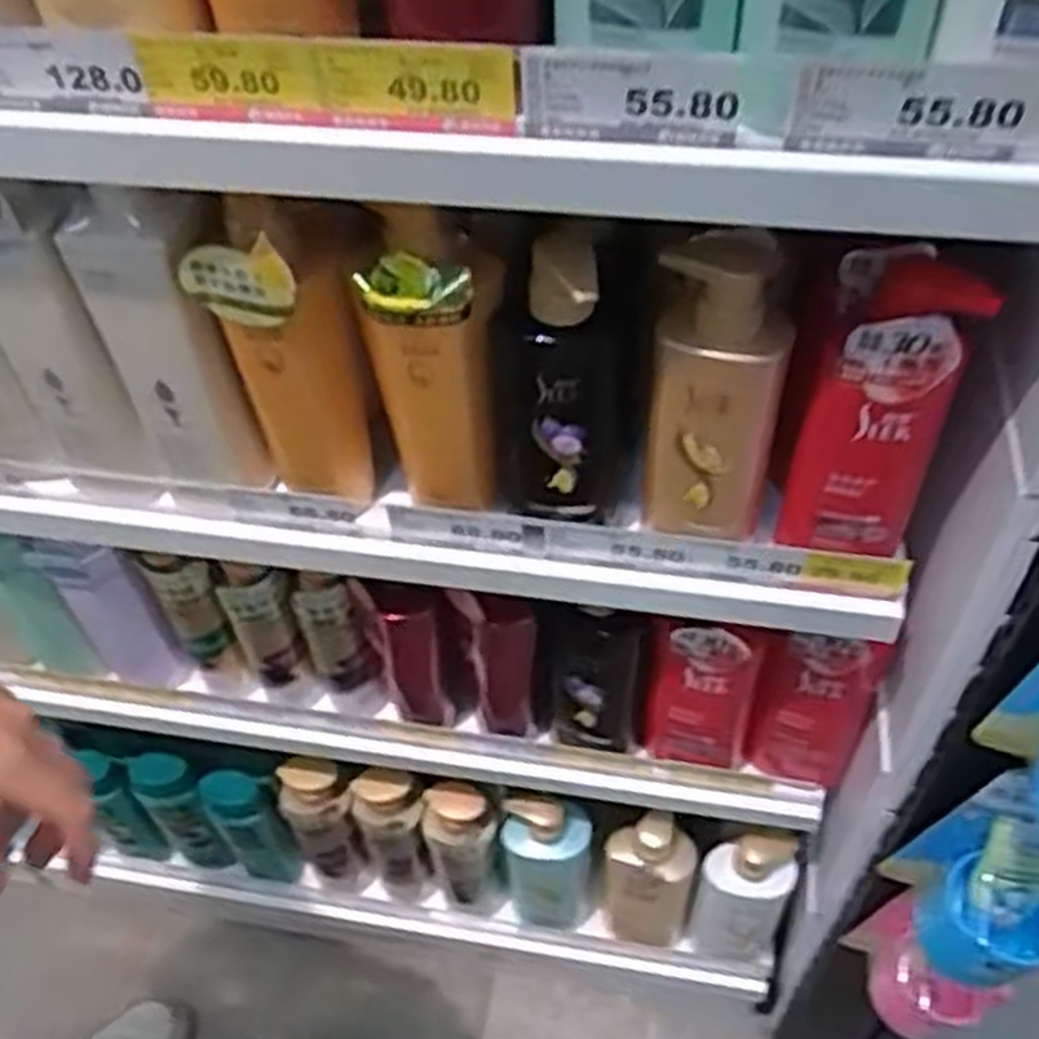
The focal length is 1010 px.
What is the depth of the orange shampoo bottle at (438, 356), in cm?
60.5
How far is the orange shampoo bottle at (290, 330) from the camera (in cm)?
61.0
